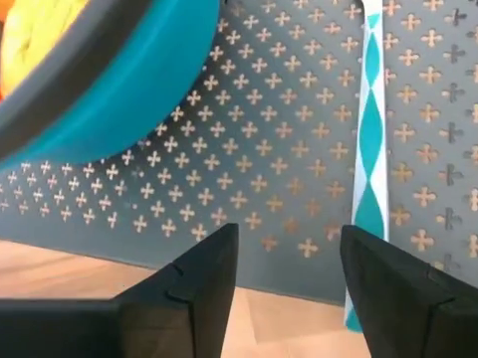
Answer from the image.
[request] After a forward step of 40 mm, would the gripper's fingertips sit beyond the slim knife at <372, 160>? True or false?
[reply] True
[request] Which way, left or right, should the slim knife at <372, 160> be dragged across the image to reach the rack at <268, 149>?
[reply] Left
